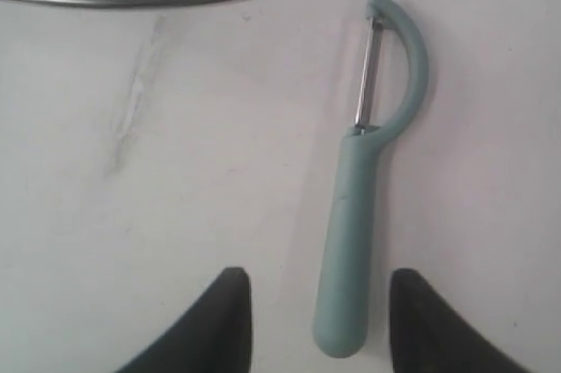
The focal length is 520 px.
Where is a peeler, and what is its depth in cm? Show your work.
Location: (341, 318)
Opposite edges: (337, 357), (404, 11)
Apparent size = √((404 − 337)² + (357 − 11)²) = 352 px
True size ≈ 15.7 cm
Depth = focal length × true size / apparent size = 520 × 15.7 / 352 = 23.2 cm
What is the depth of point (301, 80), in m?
0.246
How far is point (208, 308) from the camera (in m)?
0.096
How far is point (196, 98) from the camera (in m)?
0.245
